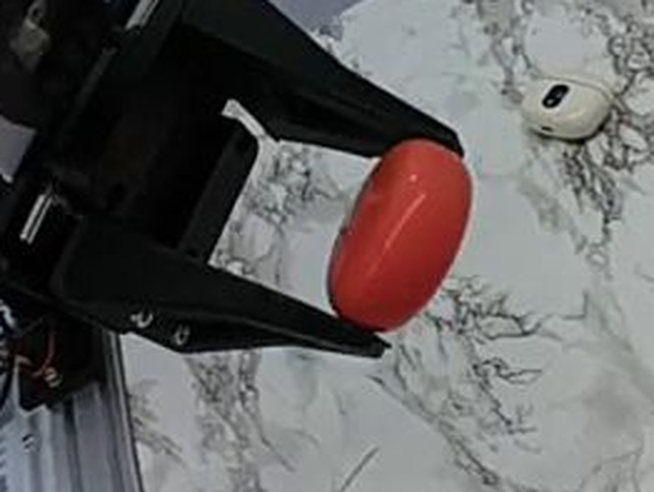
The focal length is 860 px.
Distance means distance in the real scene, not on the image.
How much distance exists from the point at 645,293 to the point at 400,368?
130mm

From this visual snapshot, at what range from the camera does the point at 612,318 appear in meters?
0.401

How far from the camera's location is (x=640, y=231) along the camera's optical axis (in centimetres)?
42.5

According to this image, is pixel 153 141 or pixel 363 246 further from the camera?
pixel 153 141

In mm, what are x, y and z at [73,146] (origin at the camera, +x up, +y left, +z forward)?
(25, 68, 222)

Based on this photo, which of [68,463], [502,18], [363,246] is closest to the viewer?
[363,246]

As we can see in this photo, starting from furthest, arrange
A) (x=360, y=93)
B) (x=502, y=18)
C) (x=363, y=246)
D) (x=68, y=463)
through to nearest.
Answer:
(x=502, y=18) > (x=68, y=463) > (x=360, y=93) > (x=363, y=246)

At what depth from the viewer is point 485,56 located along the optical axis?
22.98 inches

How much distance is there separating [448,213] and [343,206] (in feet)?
1.162

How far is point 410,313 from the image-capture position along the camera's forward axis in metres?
0.202

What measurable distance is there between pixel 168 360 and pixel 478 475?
0.224 metres

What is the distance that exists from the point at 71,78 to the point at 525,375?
10.46 inches

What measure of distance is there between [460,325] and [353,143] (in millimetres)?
212

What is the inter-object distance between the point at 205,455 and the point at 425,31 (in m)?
0.354

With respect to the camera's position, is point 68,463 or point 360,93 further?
point 68,463

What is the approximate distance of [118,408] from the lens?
0.525 meters

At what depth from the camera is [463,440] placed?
39.8cm

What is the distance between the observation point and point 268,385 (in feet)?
1.568

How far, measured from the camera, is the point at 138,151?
22.9 centimetres

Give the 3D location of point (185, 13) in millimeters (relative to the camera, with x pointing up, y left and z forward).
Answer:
(61, 39, 223)

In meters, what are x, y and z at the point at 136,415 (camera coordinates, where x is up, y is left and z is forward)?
(-0.104, 0.117, 0.513)

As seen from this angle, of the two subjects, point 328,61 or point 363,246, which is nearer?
point 363,246

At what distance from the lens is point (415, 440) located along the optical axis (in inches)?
16.18
